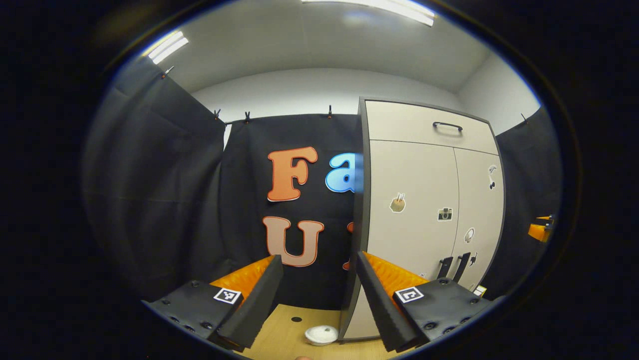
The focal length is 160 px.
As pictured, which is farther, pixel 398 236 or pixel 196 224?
pixel 196 224

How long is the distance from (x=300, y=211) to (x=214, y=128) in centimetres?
90.7

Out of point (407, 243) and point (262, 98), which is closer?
point (407, 243)

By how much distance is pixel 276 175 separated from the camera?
3.050 ft

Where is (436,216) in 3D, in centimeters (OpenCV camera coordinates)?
(29.5, 9.5, 31.4)

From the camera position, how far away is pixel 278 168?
94.2cm

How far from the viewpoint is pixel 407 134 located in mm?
347

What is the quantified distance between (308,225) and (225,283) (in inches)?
30.68

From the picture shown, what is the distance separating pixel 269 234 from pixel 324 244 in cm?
31.6

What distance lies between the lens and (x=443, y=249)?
0.973ft

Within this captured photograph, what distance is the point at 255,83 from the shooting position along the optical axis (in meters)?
1.46

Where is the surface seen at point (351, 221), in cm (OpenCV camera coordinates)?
(17.6, 23.4, 82.4)

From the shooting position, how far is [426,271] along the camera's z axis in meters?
0.29

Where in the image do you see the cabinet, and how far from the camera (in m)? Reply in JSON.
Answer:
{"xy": [424, 215], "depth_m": 0.318}

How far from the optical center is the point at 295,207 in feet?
2.86

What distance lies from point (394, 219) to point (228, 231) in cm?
88.5

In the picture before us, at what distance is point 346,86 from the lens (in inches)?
53.65

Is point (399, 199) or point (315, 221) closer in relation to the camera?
point (399, 199)
